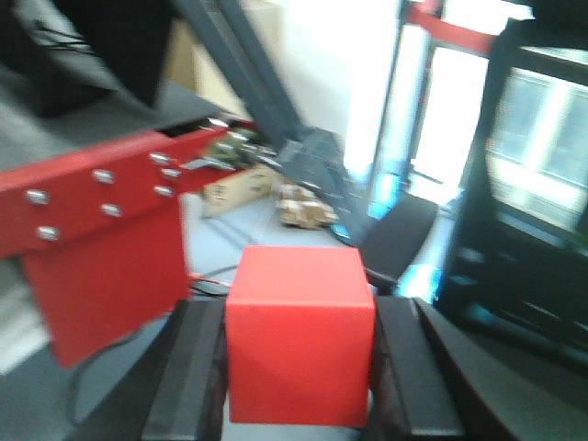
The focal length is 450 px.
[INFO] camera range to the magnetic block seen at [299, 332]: 3.9 inches
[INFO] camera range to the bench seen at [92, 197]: 21.6 inches
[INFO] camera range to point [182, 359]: 3.2 inches
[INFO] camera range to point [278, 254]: 4.9 inches
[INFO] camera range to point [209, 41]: 24.9 inches
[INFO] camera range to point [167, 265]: 32.4 inches
